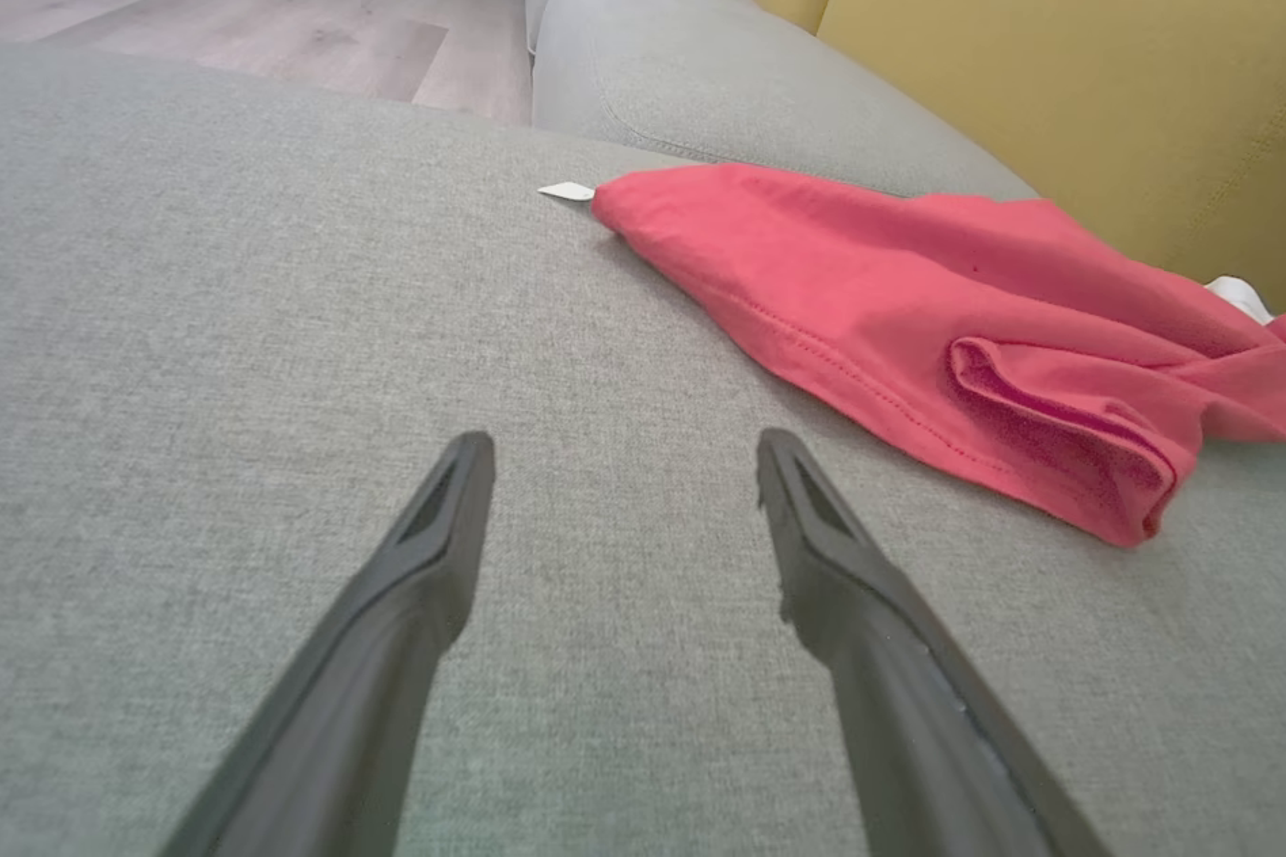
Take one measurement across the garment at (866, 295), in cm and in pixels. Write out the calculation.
Physical size: about 28.8 cm
Edge pixels: (594, 198), (1272, 441)
Size in pixels = sqrt((1272 - 594)^2 + (441 - 198)^2) = 720 px
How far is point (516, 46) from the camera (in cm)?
210.4
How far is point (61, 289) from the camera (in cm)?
18.2
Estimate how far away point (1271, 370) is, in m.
0.258
